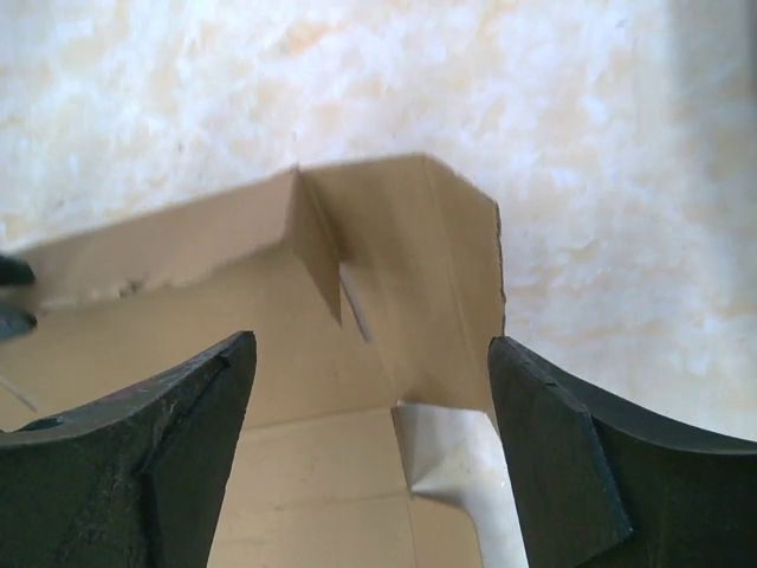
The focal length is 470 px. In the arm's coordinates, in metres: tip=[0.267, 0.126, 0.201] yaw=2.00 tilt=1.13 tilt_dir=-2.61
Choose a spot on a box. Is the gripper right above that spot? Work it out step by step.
Box: at (361, 271)
Spot straight below the gripper: (421, 377)
Gap right in the image ≈ -0.023 m
Gap up in the image ≈ 0.051 m
Image right, in the arm's axes = (cos(yaw), sin(yaw)) = (cos(2.00), sin(2.00)) = (-0.416, 0.909)
Image up, in the arm's axes = (-sin(yaw), cos(yaw)) = (-0.909, -0.416)
Move = gap right × image right + gap up × image up = -0.023 × (-0.416, 0.909) + 0.051 × (-0.909, -0.416) = (-0.037, -0.042) m
Target = tip + move = (0.267, 0.126) + (-0.037, -0.042) = (0.230, 0.084) m
Distance to move = √((-0.037)² + (-0.042)²) = 0.056 m
Lined up (within 0.02 m)? 0.056 ≥ 0.02, so no
